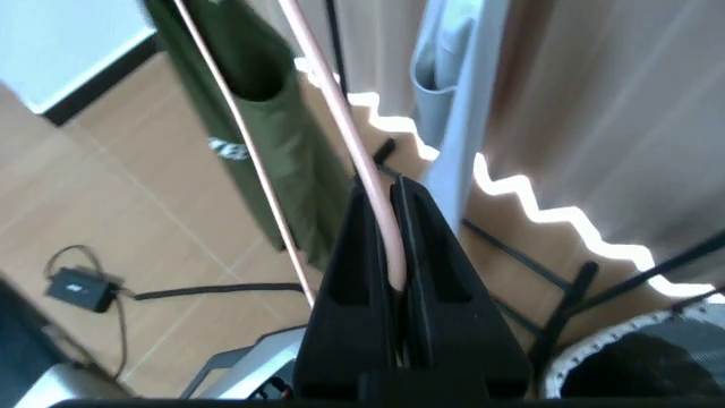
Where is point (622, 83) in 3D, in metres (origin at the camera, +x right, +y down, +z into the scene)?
(0.500, -0.233, 0.689)

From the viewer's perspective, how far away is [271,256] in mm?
1212

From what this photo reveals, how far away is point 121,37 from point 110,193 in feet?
2.552

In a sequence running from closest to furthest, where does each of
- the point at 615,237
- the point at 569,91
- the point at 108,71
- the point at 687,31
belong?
the point at 687,31
the point at 569,91
the point at 615,237
the point at 108,71

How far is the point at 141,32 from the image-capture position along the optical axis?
1.712m

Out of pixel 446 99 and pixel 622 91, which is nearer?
pixel 446 99

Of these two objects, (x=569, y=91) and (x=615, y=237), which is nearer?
(x=569, y=91)

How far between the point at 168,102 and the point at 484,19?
1514 millimetres

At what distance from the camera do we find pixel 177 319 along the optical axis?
3.833 ft

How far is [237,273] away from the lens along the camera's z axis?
1204mm

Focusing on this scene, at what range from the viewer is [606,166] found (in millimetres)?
884

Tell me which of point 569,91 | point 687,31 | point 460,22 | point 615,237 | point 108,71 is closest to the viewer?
point 460,22

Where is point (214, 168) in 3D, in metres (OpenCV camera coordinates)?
(-0.538, -0.139, 1.368)

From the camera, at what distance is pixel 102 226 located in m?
1.342

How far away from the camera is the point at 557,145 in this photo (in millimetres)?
924

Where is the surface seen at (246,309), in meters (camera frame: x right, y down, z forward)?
(-0.354, 0.327, 1.153)

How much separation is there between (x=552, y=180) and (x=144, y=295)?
4.356ft

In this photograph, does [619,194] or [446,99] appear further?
[619,194]

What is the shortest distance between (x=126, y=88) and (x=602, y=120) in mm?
1732

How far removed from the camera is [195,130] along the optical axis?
1.434 metres

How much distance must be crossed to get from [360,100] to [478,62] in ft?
3.198

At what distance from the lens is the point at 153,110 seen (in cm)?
149.6

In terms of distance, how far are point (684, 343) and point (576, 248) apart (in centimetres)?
34.5
